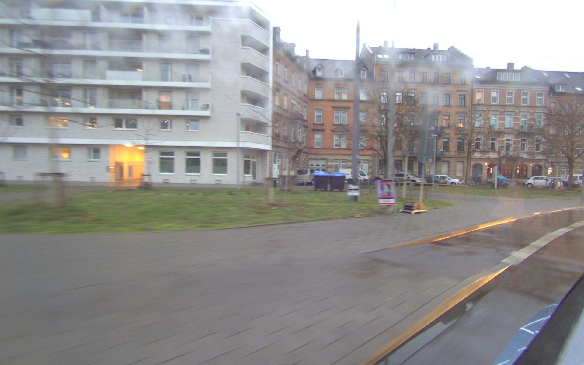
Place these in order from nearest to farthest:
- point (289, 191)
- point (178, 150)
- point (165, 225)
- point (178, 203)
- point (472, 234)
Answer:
point (165, 225)
point (472, 234)
point (178, 203)
point (289, 191)
point (178, 150)

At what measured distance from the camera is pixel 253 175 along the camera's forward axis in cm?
3603

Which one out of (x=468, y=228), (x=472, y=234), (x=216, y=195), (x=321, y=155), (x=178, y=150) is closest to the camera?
(x=472, y=234)

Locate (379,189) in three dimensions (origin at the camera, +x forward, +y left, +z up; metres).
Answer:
(11.13, -3.35, -0.37)

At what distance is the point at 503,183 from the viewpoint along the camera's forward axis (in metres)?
33.3

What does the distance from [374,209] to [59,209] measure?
10.1 metres

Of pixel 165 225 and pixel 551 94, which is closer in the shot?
pixel 165 225

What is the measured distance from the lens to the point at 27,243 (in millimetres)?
5135

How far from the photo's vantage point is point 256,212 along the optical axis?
964cm

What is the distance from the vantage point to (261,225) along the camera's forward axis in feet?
24.6

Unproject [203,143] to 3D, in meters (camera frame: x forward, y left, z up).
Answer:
(31.13, 8.78, 3.54)

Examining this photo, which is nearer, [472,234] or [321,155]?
[472,234]

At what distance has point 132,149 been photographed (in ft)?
119

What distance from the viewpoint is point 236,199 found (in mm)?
14537

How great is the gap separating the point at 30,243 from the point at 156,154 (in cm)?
2823

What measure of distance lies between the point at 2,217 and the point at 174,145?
24.4m

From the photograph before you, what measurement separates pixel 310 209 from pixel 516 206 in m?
11.4

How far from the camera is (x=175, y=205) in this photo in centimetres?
1138

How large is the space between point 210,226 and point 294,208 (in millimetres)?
4394

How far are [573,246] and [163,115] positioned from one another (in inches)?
1256

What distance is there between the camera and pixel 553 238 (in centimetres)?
753

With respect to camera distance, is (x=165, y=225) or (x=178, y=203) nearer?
(x=165, y=225)

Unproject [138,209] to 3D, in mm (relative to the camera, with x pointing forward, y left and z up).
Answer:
(10309, 5118, -988)
